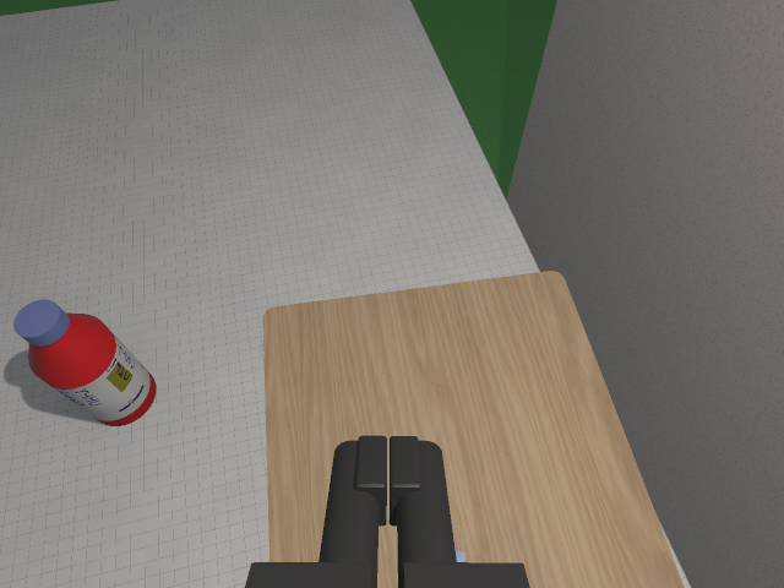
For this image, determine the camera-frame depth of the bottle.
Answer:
~395 mm
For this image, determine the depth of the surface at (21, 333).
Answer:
~365 mm
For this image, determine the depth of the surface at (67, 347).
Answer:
~385 mm
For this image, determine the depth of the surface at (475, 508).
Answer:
~438 mm
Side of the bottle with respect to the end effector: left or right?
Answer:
left
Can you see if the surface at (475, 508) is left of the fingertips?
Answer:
nope
